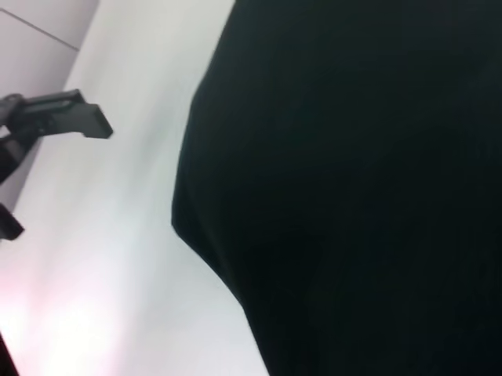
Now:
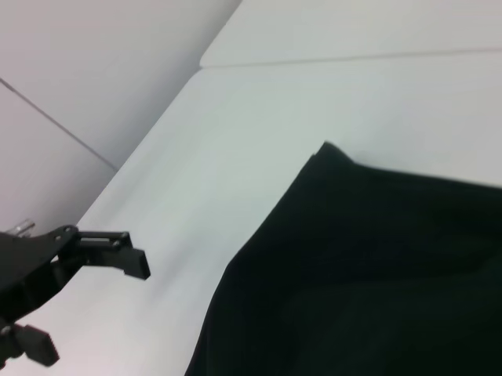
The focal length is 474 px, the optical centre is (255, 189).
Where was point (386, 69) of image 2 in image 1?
out of view
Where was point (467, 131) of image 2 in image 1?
out of view
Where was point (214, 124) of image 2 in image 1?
out of view
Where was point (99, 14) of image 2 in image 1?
out of view
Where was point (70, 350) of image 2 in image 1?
[69, 234]
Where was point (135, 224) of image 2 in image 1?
[106, 99]
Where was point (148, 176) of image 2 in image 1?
[109, 47]
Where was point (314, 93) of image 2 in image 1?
out of view
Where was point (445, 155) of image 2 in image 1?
out of view
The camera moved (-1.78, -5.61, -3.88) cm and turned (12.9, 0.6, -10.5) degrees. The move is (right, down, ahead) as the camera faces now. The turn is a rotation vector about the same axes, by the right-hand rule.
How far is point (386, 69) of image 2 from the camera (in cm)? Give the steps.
Match in image 1: out of view, so can't triangulate
Estimated depth ≈ 48.0 cm
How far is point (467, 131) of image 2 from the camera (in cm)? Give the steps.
Match in image 1: out of view, so can't triangulate
Estimated depth ≈ 37.1 cm
